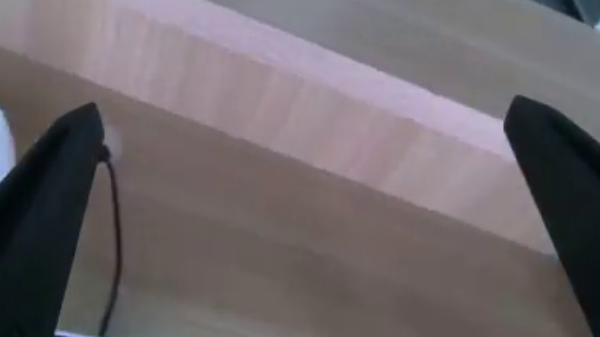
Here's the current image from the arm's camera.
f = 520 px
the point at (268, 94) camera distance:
530 mm
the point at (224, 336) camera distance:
445 mm
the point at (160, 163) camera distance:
514 mm
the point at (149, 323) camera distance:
427 mm
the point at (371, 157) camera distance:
570 mm
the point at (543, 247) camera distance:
640 mm
